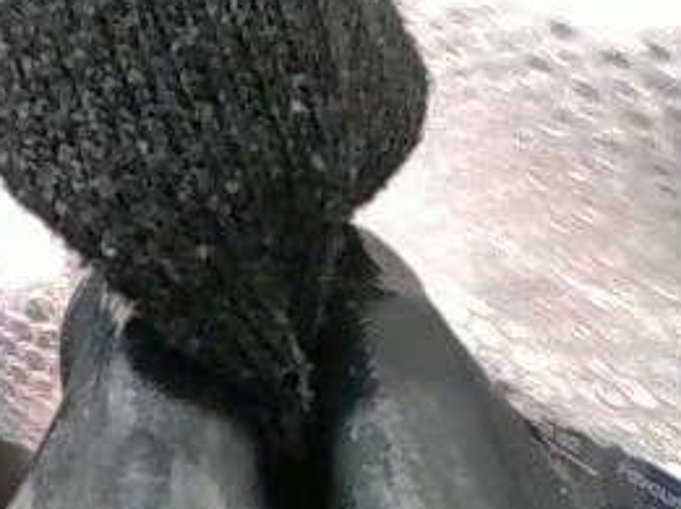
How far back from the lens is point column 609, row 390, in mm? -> Around 216 millimetres.
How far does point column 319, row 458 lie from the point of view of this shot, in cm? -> Around 6.4 centimetres.
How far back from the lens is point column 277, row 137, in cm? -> Around 6.2 centimetres.
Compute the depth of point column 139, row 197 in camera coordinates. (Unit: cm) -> Around 6.0 centimetres.
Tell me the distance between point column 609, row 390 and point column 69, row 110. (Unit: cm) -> Around 17.4 centimetres.
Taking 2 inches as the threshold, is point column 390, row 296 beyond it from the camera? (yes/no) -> Yes.
